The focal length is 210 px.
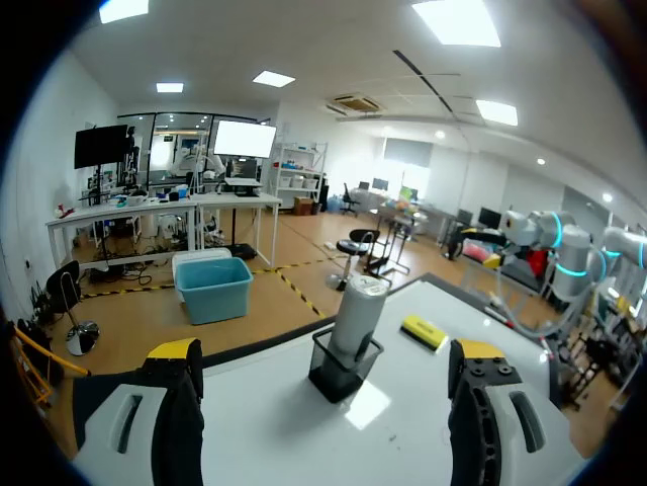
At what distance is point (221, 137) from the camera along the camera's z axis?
1.674m

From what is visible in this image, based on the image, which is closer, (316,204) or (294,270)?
(294,270)

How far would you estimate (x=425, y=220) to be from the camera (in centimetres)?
251.5

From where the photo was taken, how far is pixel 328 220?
15.052ft

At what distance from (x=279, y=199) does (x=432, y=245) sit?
374.7cm

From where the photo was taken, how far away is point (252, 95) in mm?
3534

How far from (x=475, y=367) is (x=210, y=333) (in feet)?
4.995

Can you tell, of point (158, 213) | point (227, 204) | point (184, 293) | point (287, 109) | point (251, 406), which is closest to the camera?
point (251, 406)

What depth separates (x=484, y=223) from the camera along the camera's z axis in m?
3.560

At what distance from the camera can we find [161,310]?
122.4cm

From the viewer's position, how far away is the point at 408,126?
12.532ft

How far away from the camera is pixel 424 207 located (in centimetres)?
452.0

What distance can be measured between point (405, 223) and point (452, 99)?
2.202m

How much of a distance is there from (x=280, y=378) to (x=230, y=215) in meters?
4.281

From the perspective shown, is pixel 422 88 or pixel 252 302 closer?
pixel 252 302

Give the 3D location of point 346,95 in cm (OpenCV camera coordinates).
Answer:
(32.1, -285.3, 318.9)

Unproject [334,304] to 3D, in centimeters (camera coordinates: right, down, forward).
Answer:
(4.7, 47.6, 186.3)

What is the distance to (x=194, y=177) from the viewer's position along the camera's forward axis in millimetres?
2159

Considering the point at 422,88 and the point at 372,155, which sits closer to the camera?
the point at 422,88

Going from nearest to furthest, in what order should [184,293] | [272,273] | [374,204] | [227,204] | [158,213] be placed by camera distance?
[184,293]
[158,213]
[227,204]
[272,273]
[374,204]

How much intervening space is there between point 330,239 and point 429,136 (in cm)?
333.8

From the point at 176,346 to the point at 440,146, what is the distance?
5334 millimetres

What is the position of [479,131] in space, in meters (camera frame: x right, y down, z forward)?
(2.671, -2.116, 2.644)
